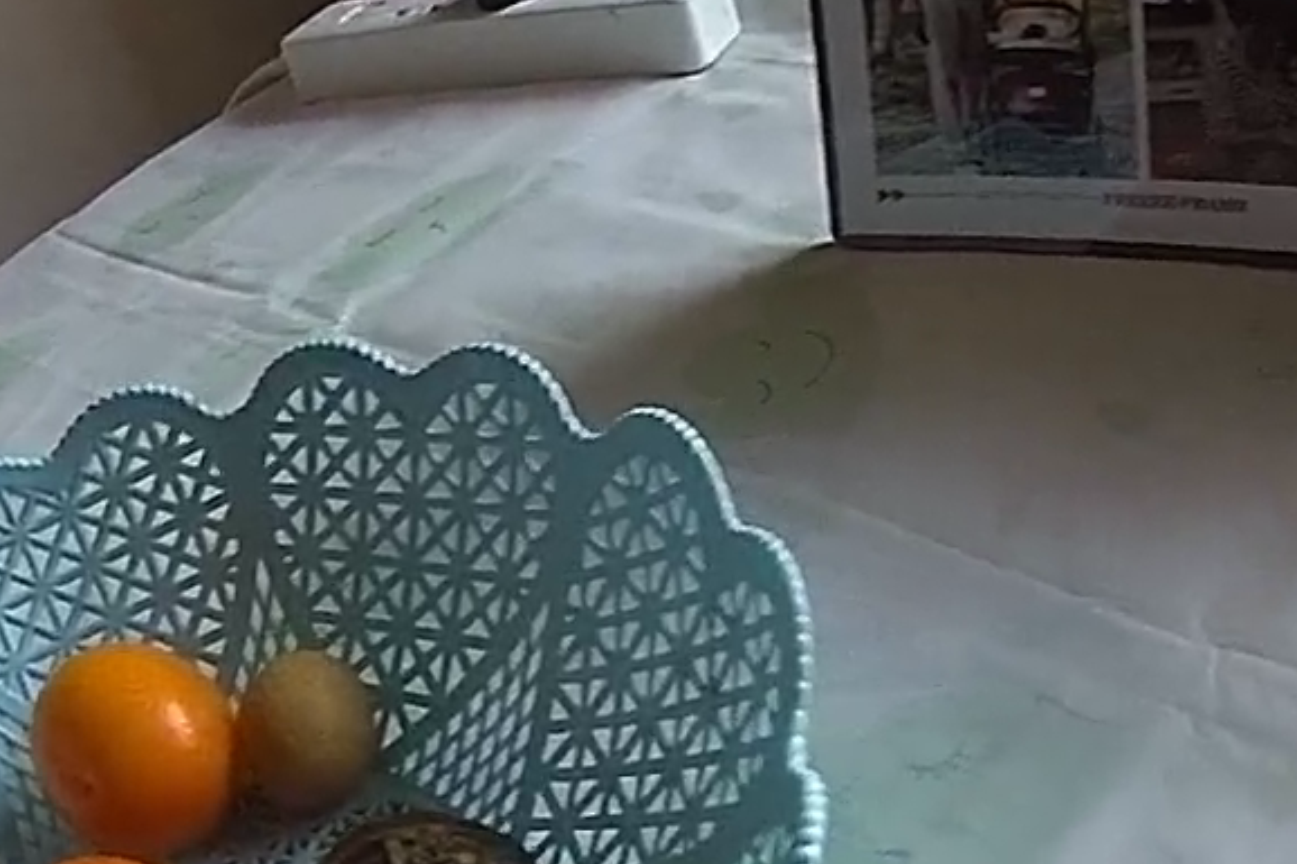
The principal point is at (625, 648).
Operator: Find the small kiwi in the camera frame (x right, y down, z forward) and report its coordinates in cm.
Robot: (-5.4, 1.8, 23.3)
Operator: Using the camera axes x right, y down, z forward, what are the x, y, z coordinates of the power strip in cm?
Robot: (-3.6, -22.1, 47.0)
